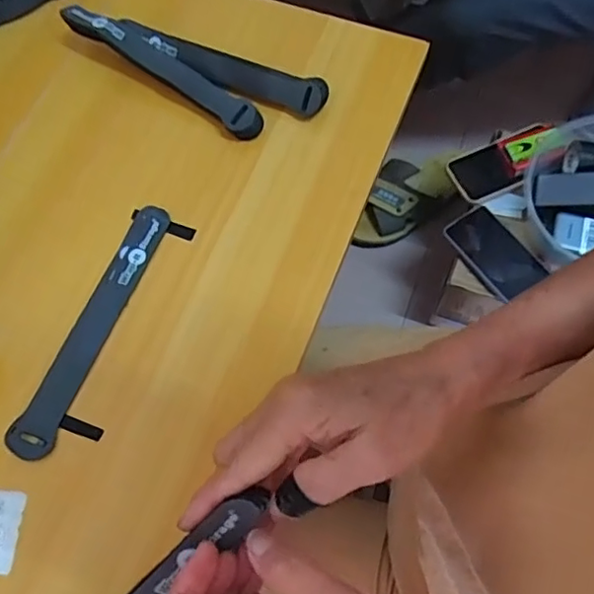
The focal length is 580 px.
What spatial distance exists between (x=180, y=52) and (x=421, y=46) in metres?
0.213

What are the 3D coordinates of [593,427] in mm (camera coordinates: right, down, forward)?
(123, 54, 239)

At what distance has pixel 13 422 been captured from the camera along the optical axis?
1.272ft

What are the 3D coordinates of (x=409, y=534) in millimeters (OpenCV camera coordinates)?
(78, 164, 398)

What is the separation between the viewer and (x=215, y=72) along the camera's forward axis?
19.29 inches

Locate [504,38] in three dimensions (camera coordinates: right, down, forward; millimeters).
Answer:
(271, -337, 753)

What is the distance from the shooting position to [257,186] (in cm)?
47.3

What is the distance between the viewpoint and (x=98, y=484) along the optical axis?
1.258 feet

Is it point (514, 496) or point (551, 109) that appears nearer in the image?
point (514, 496)

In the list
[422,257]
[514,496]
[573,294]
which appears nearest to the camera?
[514,496]

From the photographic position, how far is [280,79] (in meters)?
0.479

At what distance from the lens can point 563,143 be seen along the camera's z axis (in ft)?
2.590

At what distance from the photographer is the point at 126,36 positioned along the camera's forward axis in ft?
1.582

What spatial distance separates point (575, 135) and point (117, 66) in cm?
59.7

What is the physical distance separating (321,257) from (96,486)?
23.5 cm

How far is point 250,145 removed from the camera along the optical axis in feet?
1.573

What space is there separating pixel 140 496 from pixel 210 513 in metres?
0.150

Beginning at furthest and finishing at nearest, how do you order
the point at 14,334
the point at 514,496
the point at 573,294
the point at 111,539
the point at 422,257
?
the point at 422,257
the point at 14,334
the point at 111,539
the point at 573,294
the point at 514,496

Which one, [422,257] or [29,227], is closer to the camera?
[29,227]

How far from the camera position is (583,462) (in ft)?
0.779

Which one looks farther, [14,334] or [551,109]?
[551,109]

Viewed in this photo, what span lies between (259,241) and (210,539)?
0.252 metres

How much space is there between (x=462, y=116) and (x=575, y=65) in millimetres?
211
